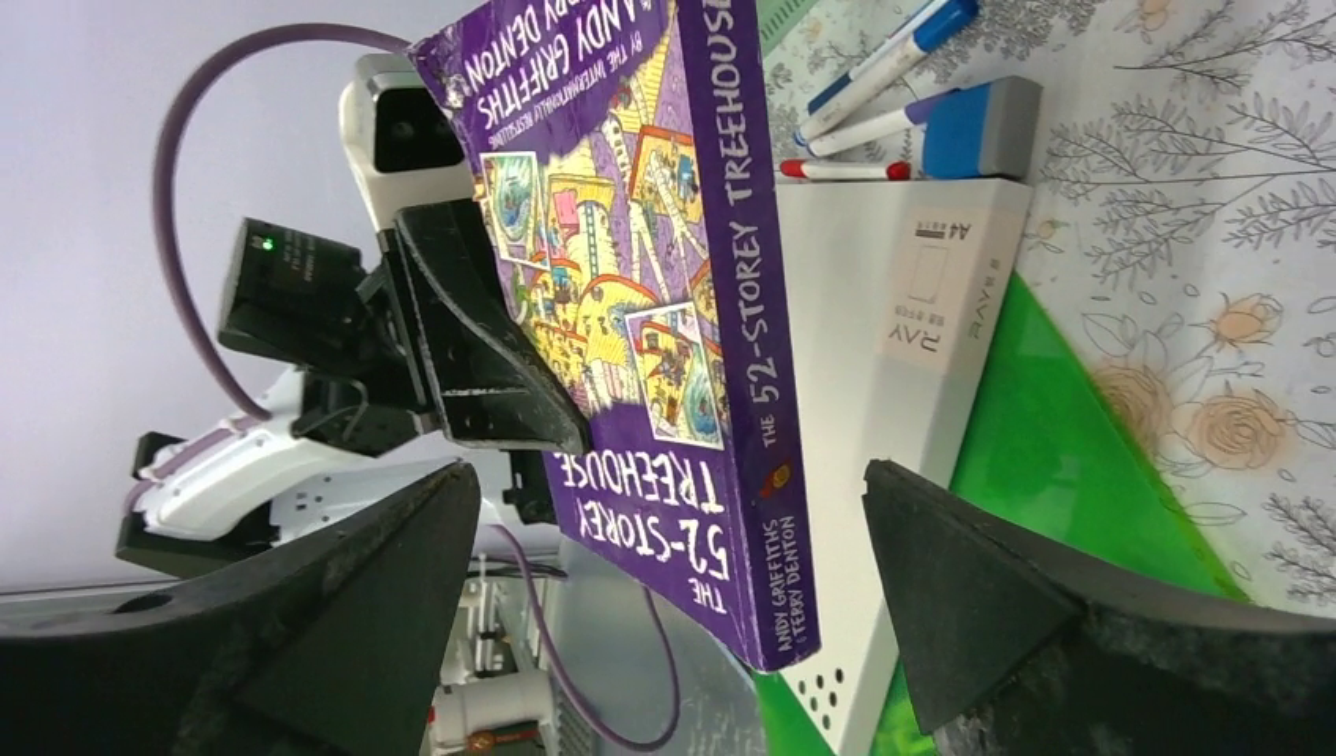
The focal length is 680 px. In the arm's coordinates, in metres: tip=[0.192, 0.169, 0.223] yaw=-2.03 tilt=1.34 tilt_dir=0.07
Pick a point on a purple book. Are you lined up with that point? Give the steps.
Purple book: at (601, 93)
Going straight down, the gripper lands at: (1228, 465)
Offset right in the picture: about -0.022 m
Offset up in the picture: about 0.097 m
Picture right, in the arm's axes = (cos(yaw), sin(yaw)) = (cos(-2.03), sin(-2.03)) = (-0.443, -0.896)
Picture up, in the arm's axes = (-sin(yaw), cos(yaw)) = (0.896, -0.443)
Move = offset right * picture right + offset up * picture up = -0.022 * (-0.443, -0.896) + 0.097 * (0.896, -0.443) = (0.097, -0.023) m
Target = tip + move = (0.192, 0.169) + (0.097, -0.023) = (0.289, 0.146) m
Distance to move = sqrt(0.097^2 + (-0.023)^2) = 0.100 m
Lined up (within 0.02 m)? 0.100 >= 0.02, so no
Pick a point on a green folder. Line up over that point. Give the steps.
Green folder: at (1064, 479)
Going straight down, the gripper lands at: (1228, 465)
Offset right in the picture: about -0.062 m
Offset up in the picture: about -0.006 m
Picture right, in the arm's axes = (cos(yaw), sin(yaw)) = (cos(-2.03), sin(-2.03)) = (-0.443, -0.896)
Picture up, in the arm's axes = (-sin(yaw), cos(yaw)) = (0.896, -0.443)
Move = offset right * picture right + offset up * picture up = -0.062 * (-0.443, -0.896) + (-0.006) * (0.896, -0.443) = (0.022, 0.058) m
Target = tip + move = (0.192, 0.169) + (0.022, 0.058) = (0.214, 0.227) m
Distance to move = sqrt(0.022^2 + 0.058^2) = 0.062 m
Lined up before the move (within 0.02 m)? 0.062 >= 0.02, so no
